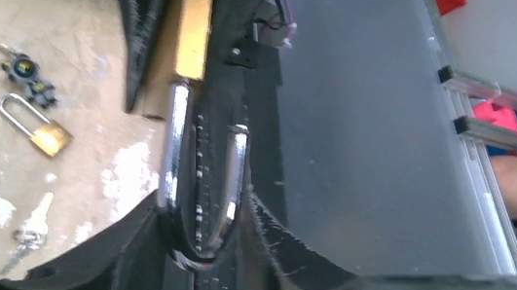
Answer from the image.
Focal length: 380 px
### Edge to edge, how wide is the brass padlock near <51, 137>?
25 mm

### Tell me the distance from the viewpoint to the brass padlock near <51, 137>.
356 mm

